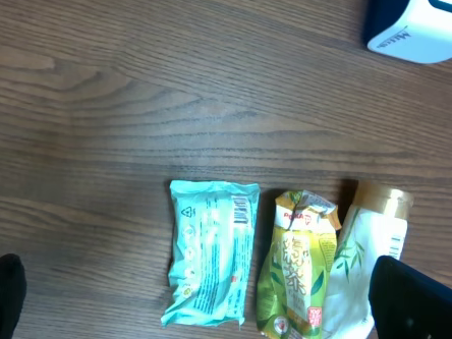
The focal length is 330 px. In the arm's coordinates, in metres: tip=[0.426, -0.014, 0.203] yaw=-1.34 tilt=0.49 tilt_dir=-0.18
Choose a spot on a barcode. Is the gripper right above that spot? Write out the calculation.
Barcode: pixel (239, 201)
Going straight down, the gripper lands at: (145, 190)
Gap right in the picture ≈ 0.082 m
Gap up in the picture ≈ -0.008 m
Picture right, in the arm's axes = (cos(yaw), sin(yaw)) = (cos(-1.34), sin(-1.34)) = (0.229, -0.973)
Picture up, in the arm's axes = (-sin(yaw), cos(yaw)) = (0.973, 0.229)
Move = gap right · picture right + gap up · picture up = 0.082 · (0.229, -0.973) + (-0.008) · (0.973, 0.229) = (0.011, -0.082) m
Target = tip + move = (0.426, -0.014) + (0.011, -0.082) = (0.437, -0.096) m
Length of the move = √(0.011² + (-0.082)²) = 0.083 m
Lined up (within 0.02 m)? 0.083 ≥ 0.02, so no
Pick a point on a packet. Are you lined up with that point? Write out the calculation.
Packet: pixel (215, 205)
Going straight down, the gripper lands at: (145, 190)
Gap right in the picture ≈ 0.059 m
Gap up in the picture ≈ -0.011 m
Picture right, in the arm's axes = (cos(yaw), sin(yaw)) = (cos(-1.34), sin(-1.34)) = (0.229, -0.973)
Picture up, in the arm's axes = (-sin(yaw), cos(yaw)) = (0.973, 0.229)
Move = gap right · picture right + gap up · picture up = 0.059 · (0.229, -0.973) + (-0.011) · (0.973, 0.229) = (0.003, -0.060) m
Target = tip + move = (0.426, -0.014) + (0.003, -0.060) = (0.429, -0.074) m
Length of the move = √(0.003² + (-0.060)²) = 0.060 m
Lined up (within 0.02 m)? 0.060 ≥ 0.02, so no
